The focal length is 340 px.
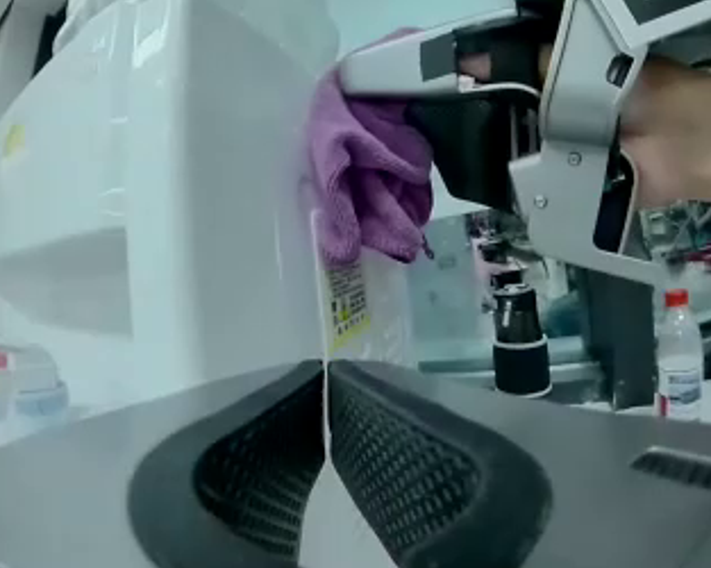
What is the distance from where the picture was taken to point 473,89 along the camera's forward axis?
0.422 feet

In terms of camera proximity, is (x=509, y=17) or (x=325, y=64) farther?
(x=325, y=64)

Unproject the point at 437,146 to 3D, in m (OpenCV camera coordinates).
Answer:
(0.049, -0.078, 0.187)

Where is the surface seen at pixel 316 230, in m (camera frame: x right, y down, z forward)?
(-0.020, -0.027, 0.176)

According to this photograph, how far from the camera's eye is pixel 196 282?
100 millimetres

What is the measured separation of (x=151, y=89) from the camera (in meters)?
0.091

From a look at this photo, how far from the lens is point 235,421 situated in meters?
0.074

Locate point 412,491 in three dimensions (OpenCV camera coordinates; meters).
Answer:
(0.014, 0.049, 0.079)

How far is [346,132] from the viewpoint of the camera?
0.166 m

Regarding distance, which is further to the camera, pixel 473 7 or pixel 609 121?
pixel 473 7

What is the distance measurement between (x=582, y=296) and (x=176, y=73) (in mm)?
811

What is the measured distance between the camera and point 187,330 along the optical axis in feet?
0.325

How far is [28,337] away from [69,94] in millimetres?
206

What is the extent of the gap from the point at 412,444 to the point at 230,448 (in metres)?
0.039

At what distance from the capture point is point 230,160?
0.114 meters

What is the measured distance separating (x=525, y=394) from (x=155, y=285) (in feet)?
1.927

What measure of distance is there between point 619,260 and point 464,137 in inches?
3.97

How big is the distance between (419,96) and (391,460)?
0.144 meters

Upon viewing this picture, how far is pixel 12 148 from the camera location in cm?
13.8

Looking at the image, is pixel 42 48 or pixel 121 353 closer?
pixel 121 353

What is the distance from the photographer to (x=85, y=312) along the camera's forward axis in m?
0.169

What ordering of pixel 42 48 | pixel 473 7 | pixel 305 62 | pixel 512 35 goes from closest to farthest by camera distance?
pixel 512 35, pixel 305 62, pixel 473 7, pixel 42 48

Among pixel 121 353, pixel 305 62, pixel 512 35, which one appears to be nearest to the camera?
pixel 512 35
